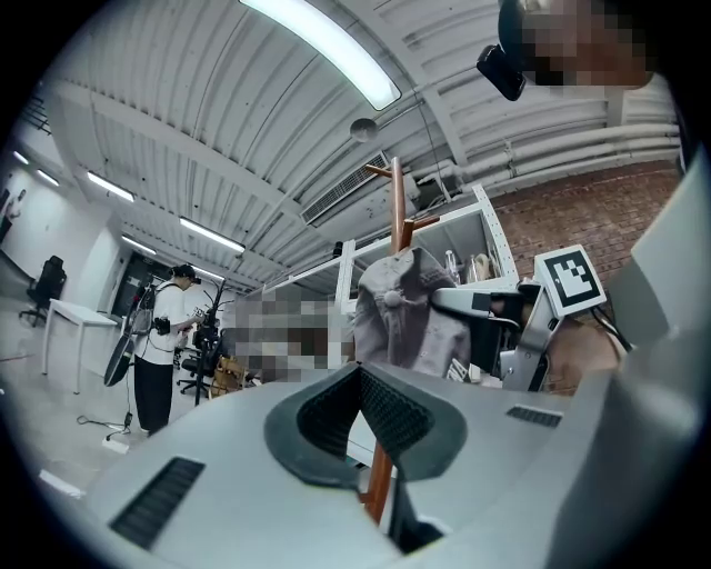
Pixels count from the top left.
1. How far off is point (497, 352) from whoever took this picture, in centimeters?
Approximately 15.5 cm
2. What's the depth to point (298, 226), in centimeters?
Approximately 253.2 cm
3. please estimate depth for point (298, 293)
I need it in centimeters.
Approximately 224.2 cm
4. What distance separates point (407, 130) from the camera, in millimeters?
Approximately 1161 mm
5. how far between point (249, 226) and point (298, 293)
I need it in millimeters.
Approximately 1617 mm
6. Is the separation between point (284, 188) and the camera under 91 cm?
No
